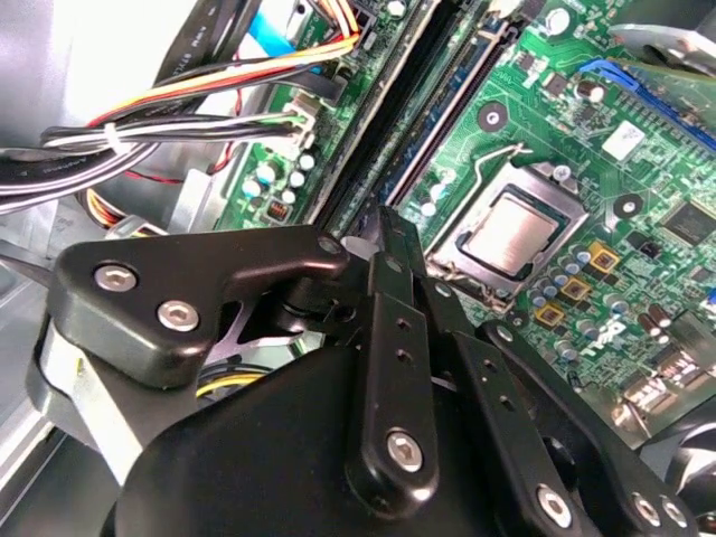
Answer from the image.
The spot at pixel (384,20) is more remote from the camera than the spot at pixel (662,28) by 5 centimetres.
The distance between the lens and the spot at pixel (313,138) is 17 centimetres.
The difference in camera distance, the spot at pixel (604,19) minus the spot at pixel (492,464), is 8 centimetres.
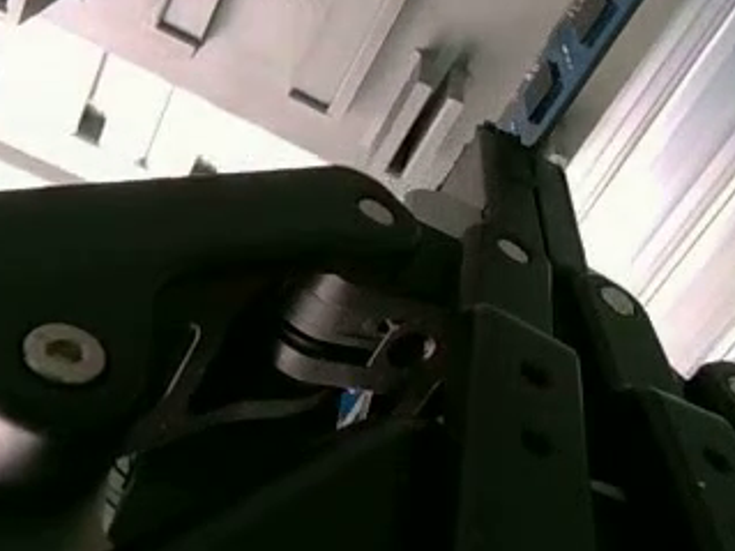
The spot at pixel (485,300) is more remote from the camera than the spot at pixel (222,529) by 4 centimetres.
The distance between the lens and the spot at pixel (478,441) is 8 centimetres.
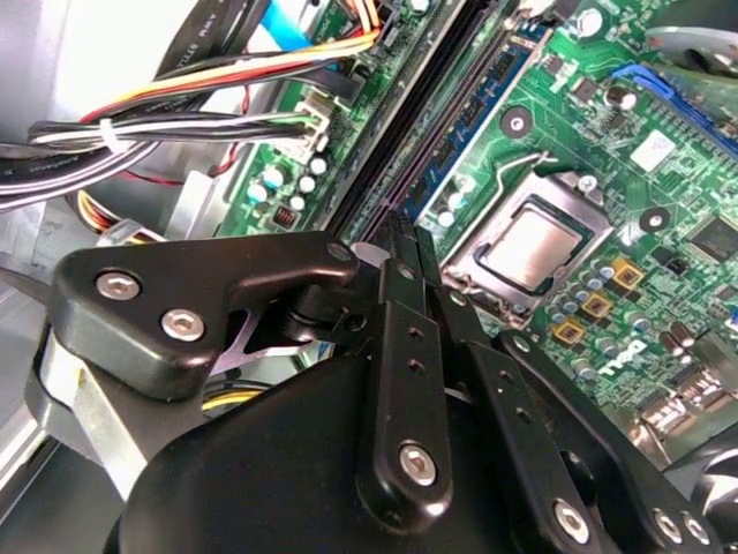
The distance between the lens and the spot at pixel (596,531) is 7 centimetres.
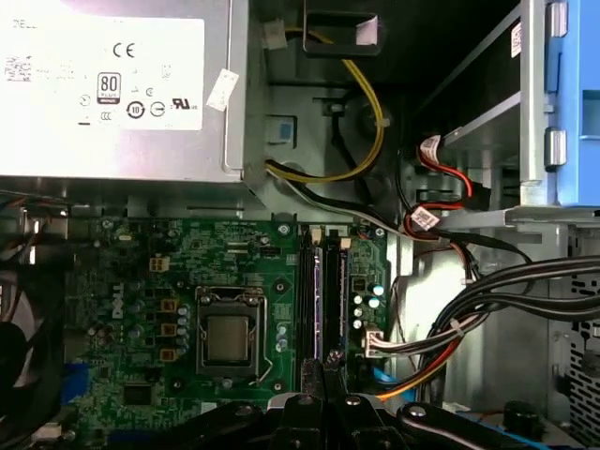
The distance between the lens and the spot at pixel (127,323) is 28 centimetres.
